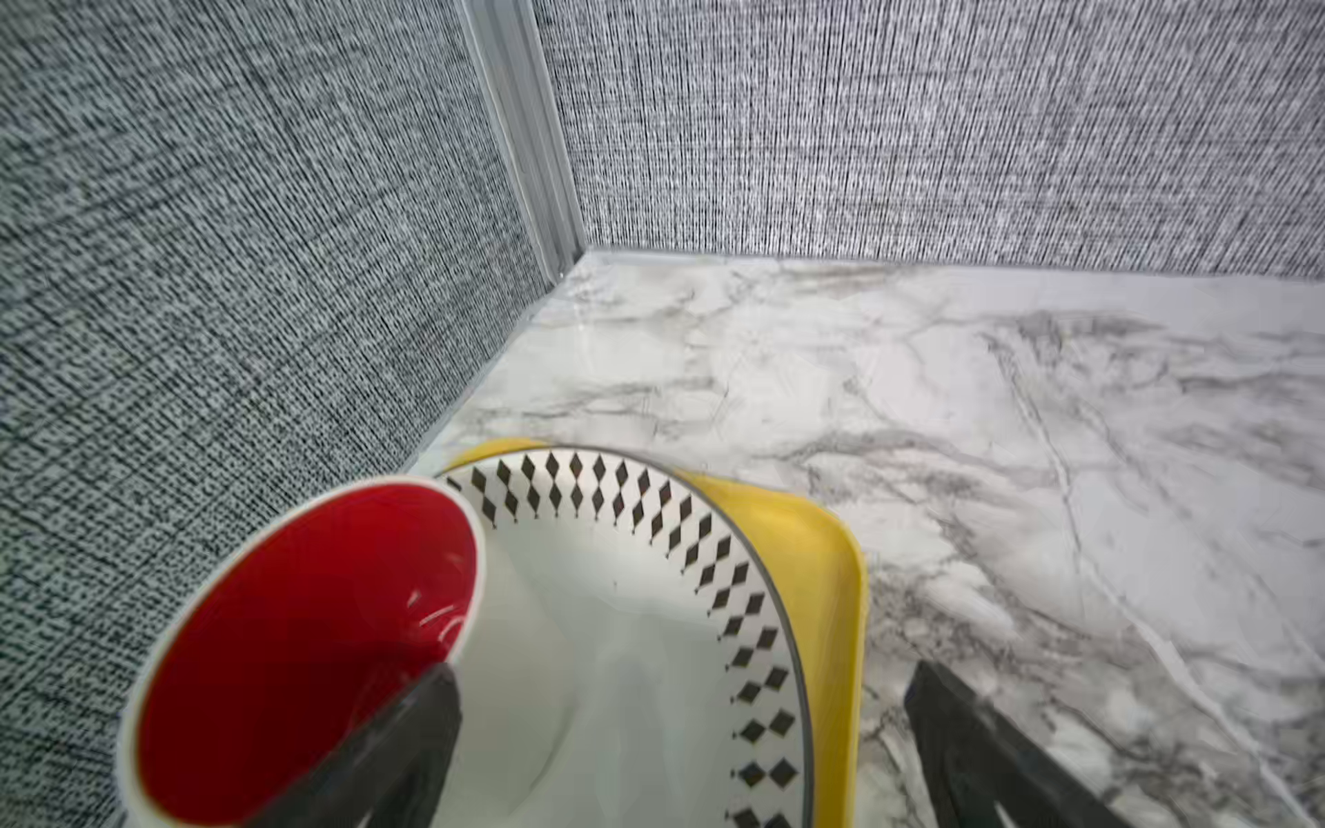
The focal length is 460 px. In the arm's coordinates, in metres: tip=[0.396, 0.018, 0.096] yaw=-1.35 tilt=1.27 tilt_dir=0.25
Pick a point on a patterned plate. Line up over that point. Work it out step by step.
Patterned plate: at (630, 646)
Spot straight below the gripper: (699, 770)
Offset right in the picture ≈ -0.025 m
Offset up in the picture ≈ 0.038 m
Picture right, in the arm's axes = (cos(yaw), sin(yaw)) = (cos(-1.35), sin(-1.35)) = (0.219, -0.976)
Picture up, in the arm's axes = (-sin(yaw), cos(yaw)) = (0.976, 0.219)
Move = offset right × picture right + offset up × picture up = -0.025 × (0.219, -0.976) + 0.038 × (0.976, 0.219) = (0.032, 0.033) m
Target = tip + move = (0.396, 0.018) + (0.032, 0.033) = (0.428, 0.051) m
Distance to move = √(0.032² + 0.033²) = 0.046 m
Lined up before moving (within 0.02 m)? 0.046 ≥ 0.02, so no
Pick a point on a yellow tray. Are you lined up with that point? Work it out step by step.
Yellow tray: at (832, 566)
Spot straight below the gripper: (699, 770)
Offset right in the picture ≈ 0.059 m
Offset up in the picture ≈ 0.069 m
Picture right, in the arm's axes = (cos(yaw), sin(yaw)) = (cos(-1.35), sin(-1.35)) = (0.219, -0.976)
Picture up, in the arm's axes = (-sin(yaw), cos(yaw)) = (0.976, 0.219)
Move = offset right × picture right + offset up × picture up = 0.059 × (0.219, -0.976) + 0.069 × (0.976, 0.219) = (0.080, -0.042) m
Target = tip + move = (0.396, 0.018) + (0.080, -0.042) = (0.476, -0.024) m
Distance to move = √(0.080² + (-0.042)²) = 0.090 m
Lined up (within 0.02 m)? 0.090 ≥ 0.02, so no
